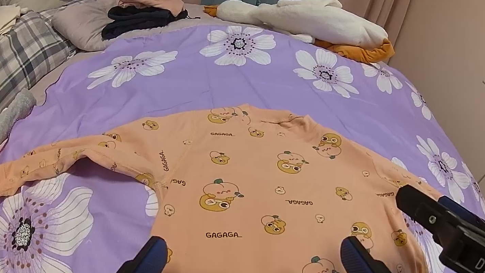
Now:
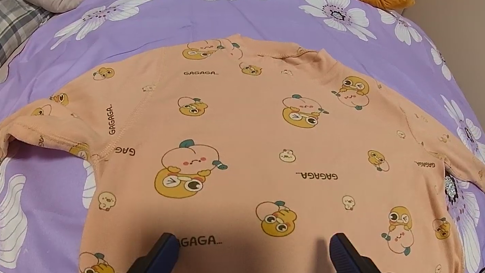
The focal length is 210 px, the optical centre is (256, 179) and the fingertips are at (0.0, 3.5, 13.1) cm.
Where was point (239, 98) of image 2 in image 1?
[249, 154]
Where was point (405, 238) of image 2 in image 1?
[365, 243]
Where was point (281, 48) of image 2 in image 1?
[277, 114]
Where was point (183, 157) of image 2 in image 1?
[216, 189]
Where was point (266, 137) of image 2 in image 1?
[266, 179]
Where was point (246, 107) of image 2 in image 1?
[254, 159]
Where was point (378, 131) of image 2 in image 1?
[346, 173]
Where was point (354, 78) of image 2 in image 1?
[329, 135]
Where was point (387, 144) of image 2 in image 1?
[351, 182]
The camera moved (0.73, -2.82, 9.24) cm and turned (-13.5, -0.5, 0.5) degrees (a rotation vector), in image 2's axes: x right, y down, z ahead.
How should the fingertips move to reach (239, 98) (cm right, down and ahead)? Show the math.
In image 1: (249, 154)
Lens distortion: too large to triangulate
Depth by eye ~ 17.3 cm
Right of the camera ~ -1.5 cm
Down from the camera ~ -7.0 cm
From the fingertips = (right, down, depth) - fingertips = (-1.5, -7.0, 17.3) - (0.0, 3.5, 13.1) = (-1.5, -10.5, 4.2) cm
If I closed now, would that point be between the fingertips? no
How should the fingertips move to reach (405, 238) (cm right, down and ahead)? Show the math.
In image 1: (365, 243)
Lens distortion: large, but it has little effect on this depth
With the camera's turn undone = (365, 243) rotated by (13.5, 0.5, -0.5) degrees = (363, 191)
Parallax in y = 191 - 238 = -47 px
Pixels from centre = 191 - 179 = 12 px
Depth = (focal length * move down - pixels from centre * move ahead) / parallax = (210 * (-2.82) - 12 * 9.24) / (-47) = (-592.2 - 110.88) / (-47) = -703.08 / (-47) = 15.0 cm
Right of the camera ~ 13.5 cm
Down from the camera ~ 5.4 cm
From the fingertips = (right, down, depth) - fingertips = (13.5, 5.4, 15.0) - (0.0, 3.5, 13.1) = (13.5, 1.9, 1.9) cm
If I closed now, would that point be between the fingertips? no
